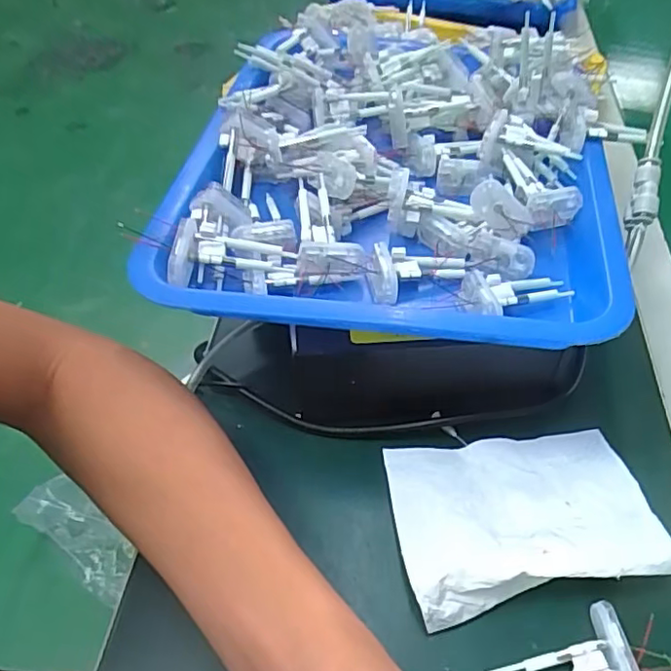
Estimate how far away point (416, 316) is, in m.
0.375
